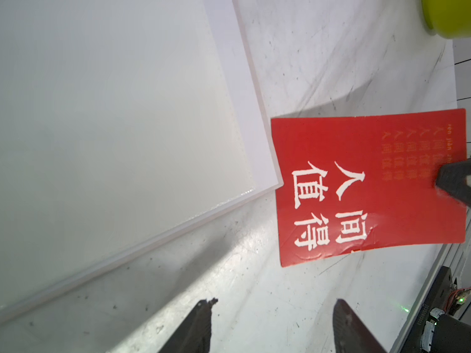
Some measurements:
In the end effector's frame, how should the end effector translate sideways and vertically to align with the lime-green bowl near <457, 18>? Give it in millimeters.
right: 200mm, up: 137mm

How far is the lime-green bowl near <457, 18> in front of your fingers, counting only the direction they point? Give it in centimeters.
about 20.7cm

